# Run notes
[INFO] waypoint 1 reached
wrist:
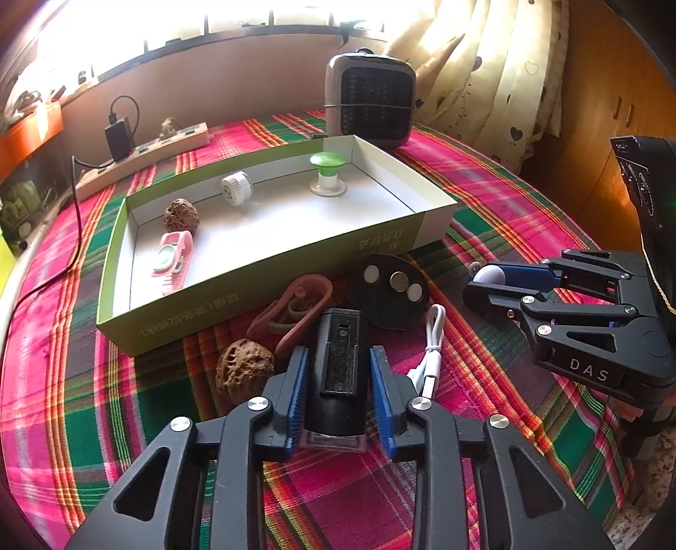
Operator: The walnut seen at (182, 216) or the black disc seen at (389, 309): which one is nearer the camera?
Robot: the black disc
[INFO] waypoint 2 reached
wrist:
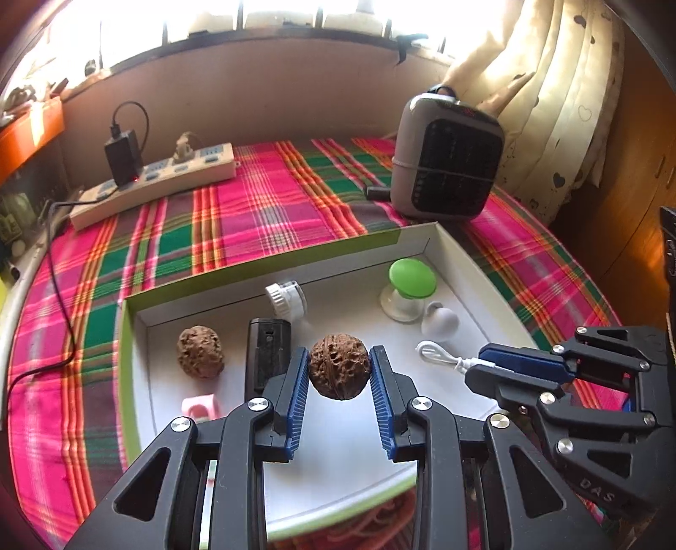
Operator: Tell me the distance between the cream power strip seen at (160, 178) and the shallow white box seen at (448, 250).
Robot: 326 mm
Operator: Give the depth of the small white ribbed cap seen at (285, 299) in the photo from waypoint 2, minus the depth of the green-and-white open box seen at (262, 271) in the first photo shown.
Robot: 24 mm
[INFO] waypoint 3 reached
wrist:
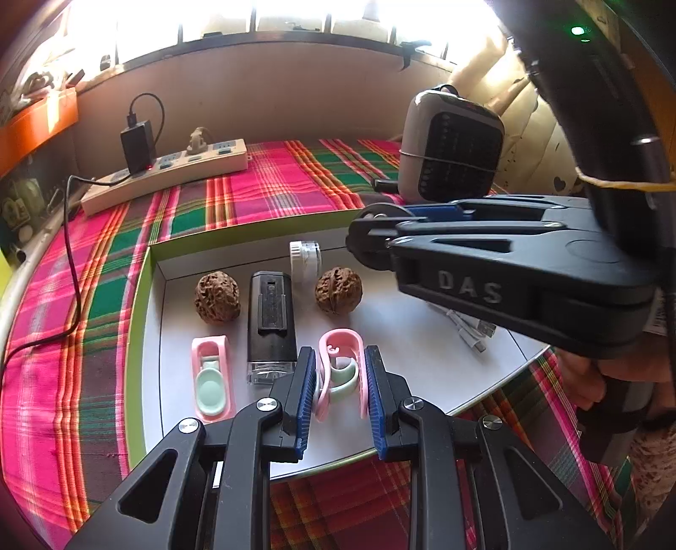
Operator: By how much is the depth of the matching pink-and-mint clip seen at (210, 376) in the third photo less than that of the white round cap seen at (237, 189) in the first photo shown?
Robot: 86 mm
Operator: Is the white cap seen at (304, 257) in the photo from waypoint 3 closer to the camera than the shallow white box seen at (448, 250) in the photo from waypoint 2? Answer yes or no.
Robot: yes
